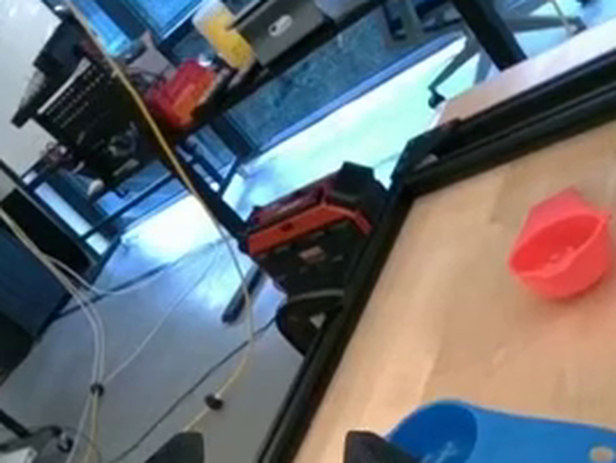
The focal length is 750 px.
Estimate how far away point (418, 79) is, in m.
3.223
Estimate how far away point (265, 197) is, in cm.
353.1
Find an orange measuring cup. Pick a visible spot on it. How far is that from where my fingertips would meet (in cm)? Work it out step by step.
Where the fingertips would meet: at (270, 460), depth ≈ 11.0 cm
Orange measuring cup: at (561, 255), depth ≈ 46.9 cm
Forward = object depth - fingertip depth = 46.9 - 11.0 = 35.9 cm
Right of the fingertips ≈ 21.7 cm
Down from the fingertips ≈ -6.5 cm
Distance = sqrt(forward^2 + right^2 + down^2) = sqrt(35.9^2 + 21.7^2 + (-6.5)^2) = 42.4 cm
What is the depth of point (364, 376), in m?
0.573
